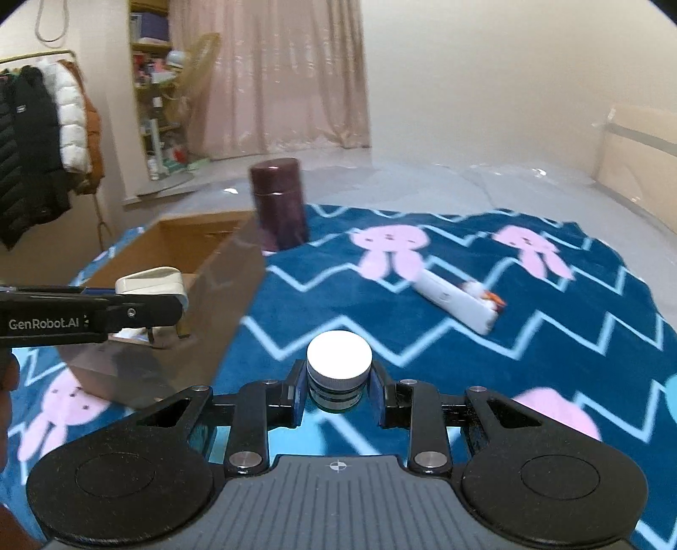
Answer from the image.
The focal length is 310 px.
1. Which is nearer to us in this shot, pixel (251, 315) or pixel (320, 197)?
pixel (251, 315)
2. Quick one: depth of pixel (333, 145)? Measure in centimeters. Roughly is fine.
200
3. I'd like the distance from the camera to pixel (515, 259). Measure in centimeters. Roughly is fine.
52
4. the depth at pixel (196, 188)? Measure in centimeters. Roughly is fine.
149
